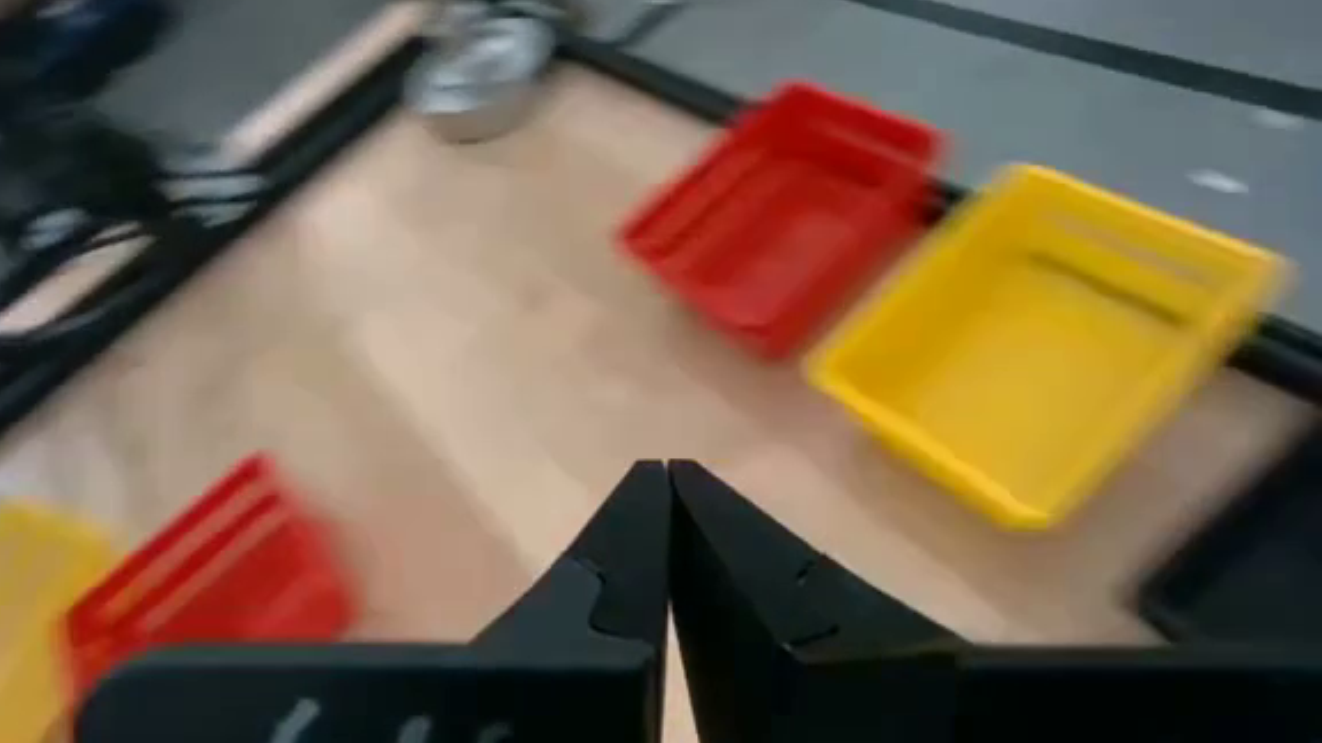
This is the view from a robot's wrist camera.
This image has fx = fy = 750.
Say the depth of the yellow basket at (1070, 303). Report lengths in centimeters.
I'd say 36.2cm.

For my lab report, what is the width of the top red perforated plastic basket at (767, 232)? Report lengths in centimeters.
It measures about 15.1cm.

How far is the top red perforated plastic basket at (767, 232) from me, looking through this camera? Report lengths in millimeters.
About 458mm.

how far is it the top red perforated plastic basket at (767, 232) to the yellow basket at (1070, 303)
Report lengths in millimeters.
approx 166mm

